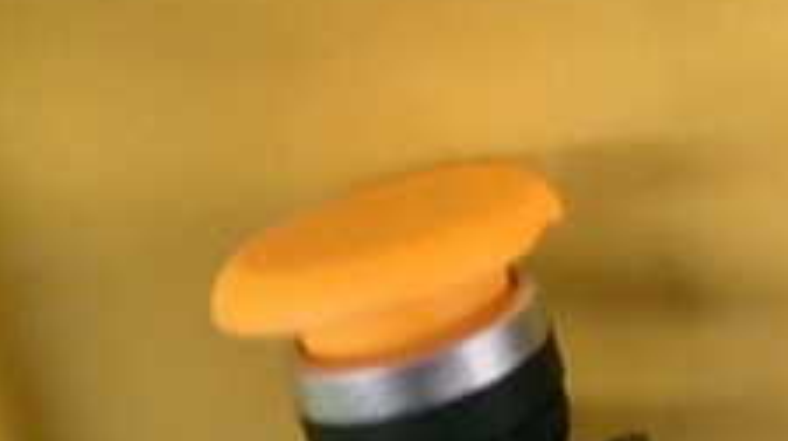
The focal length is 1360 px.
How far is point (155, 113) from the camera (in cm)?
16.4
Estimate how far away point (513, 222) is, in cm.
15.0
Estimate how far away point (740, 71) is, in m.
0.16
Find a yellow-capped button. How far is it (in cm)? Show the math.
Pixel: (394, 271)
Opposite edges: (235, 333), (560, 203)
Size in the image = √((560 - 235)² + (333 - 203)²) = 350 px
Real size ≈ 3.8 cm
Depth = focal length · real size / size in the image = 1360 · 3.8 / 350 = 14.8 cm
